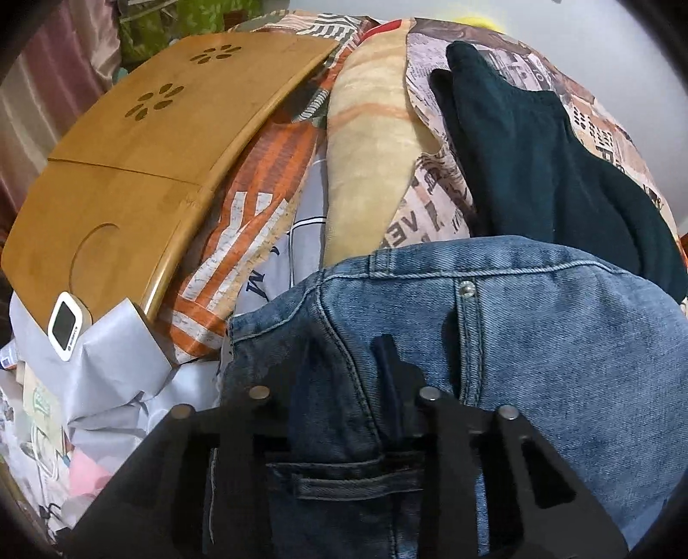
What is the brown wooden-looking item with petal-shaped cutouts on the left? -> It looks like a small folding table or tray with a wooden top.
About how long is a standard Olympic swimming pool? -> A standard Olympic swimming pool is 50 metres long.
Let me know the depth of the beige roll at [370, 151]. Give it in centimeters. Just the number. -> 16
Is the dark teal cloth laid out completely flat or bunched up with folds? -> It is bunched up with folds.
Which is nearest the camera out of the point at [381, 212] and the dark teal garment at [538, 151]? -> point at [381, 212]
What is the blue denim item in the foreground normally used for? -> It is normally worn as clothing.
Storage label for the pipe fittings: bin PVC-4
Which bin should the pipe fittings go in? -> The pipe fittings should go in bin PVC-4.
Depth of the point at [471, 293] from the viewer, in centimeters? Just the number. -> 10
